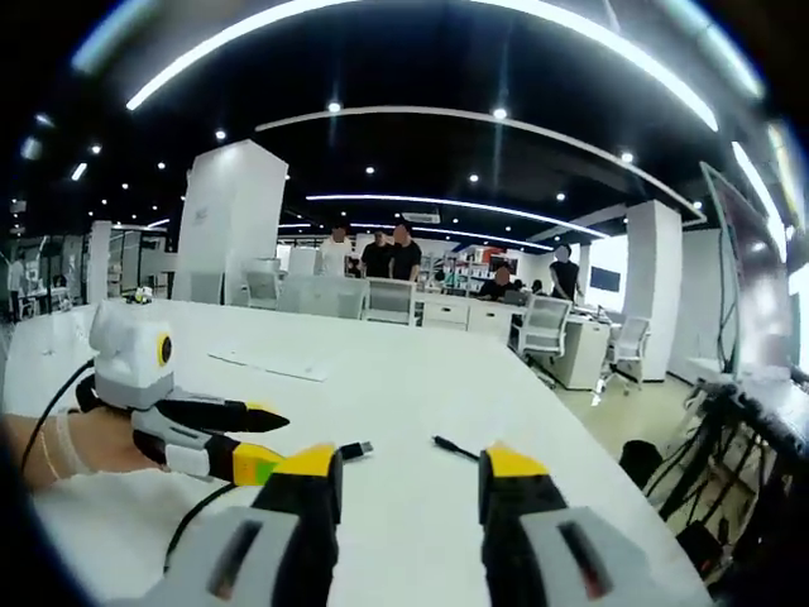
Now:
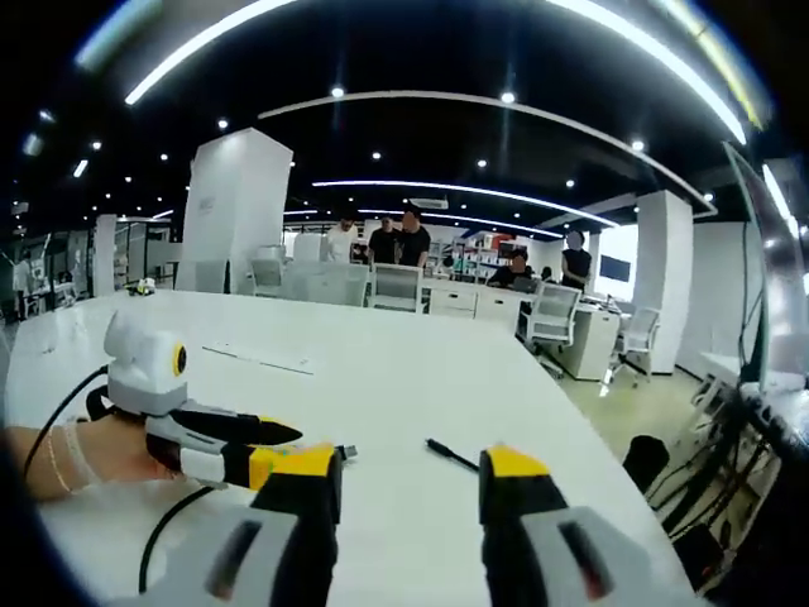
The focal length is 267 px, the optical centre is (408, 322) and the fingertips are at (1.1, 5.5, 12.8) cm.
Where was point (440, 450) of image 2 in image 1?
[447, 446]
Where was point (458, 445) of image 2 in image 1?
[462, 441]
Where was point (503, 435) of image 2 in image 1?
[502, 435]
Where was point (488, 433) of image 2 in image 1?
[488, 432]
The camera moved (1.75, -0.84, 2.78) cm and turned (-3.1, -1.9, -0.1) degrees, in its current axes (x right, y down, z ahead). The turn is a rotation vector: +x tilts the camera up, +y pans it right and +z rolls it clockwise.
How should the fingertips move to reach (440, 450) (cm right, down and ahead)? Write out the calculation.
Same point in image 1: (447, 446)
Lens distortion: small
Without the rotation = (447, 446) rotated by (3.1, 1.9, 0.1) degrees = (455, 430)
Shift in y = 430 − 450 = -20 px
Pixels from centre = 430 − 322 = 108 px
Depth = (focal length × move down − pixels from centre × move ahead) / shift = (267 × (-0.84) − 108 × 2.78) / (-20) = (-224.28 − 300.24) / (-20) = -524.52 / (-20) = 26.2 cm
Right of the camera ≈ 3.5 cm
Down from the camera ≈ 13.8 cm
From the fingertips = (right, down, depth) − fingertips = (3.5, 13.8, 26.2) − (1.1, 5.5, 12.8) = (2.4, 8.3, 13.4) cm
Between the fingers? no
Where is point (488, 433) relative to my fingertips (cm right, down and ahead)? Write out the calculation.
Same point in image 1: (488, 432)
Lens distortion: small
Without the rotation = (488, 432) rotated by (3.1, 1.9, 0.1) degrees = (496, 417)
Shift in y = 417 − 433 = -16 px
Pixels from centre = 417 − 322 = 95 px
Depth = (focal length × move down − pixels from centre × move ahead) / shift = (267 × (-0.84) − 95 × 2.78) / (-16) = (-224.28 − 264.1) / (-16) = -488.38 / (-16) = 30.5 cm
Right of the camera ≈ 10.1 cm
Down from the camera ≈ 13.9 cm
From the fingertips = (right, down, depth) − fingertips = (10.1, 13.9, 30.5) − (1.1, 5.5, 12.8) = (9.0, 8.4, 17.7) cm
Between the fingers? no
